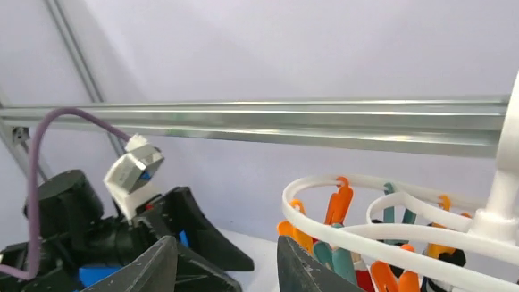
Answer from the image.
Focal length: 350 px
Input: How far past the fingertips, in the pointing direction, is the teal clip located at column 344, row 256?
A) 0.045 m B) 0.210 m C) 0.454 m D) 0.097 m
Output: A
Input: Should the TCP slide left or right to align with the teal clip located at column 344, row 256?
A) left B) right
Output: B
